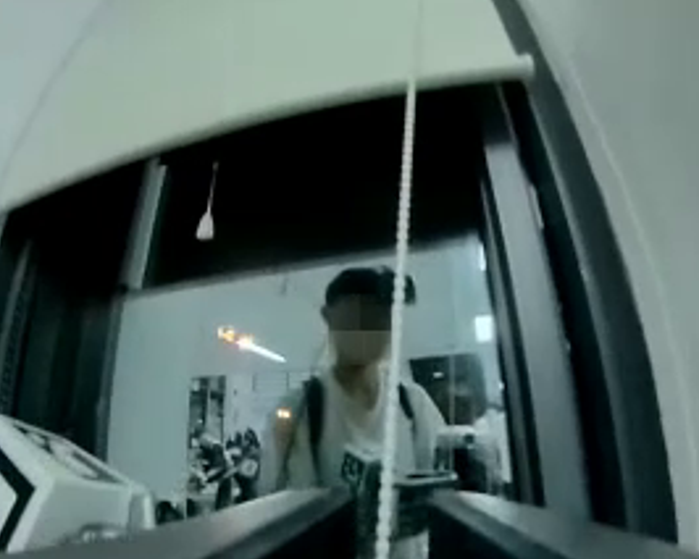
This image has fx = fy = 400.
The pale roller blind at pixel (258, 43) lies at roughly 45.5 centimetres from the camera.
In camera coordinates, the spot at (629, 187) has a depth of 23.5 centimetres.
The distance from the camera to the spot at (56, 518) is 10.6 centimetres.
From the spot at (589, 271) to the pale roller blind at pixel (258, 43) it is 45.5 centimetres.
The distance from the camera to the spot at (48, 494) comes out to 10.6 centimetres.
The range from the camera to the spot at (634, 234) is 23.6 centimetres.
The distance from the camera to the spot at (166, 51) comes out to 51.6 centimetres.
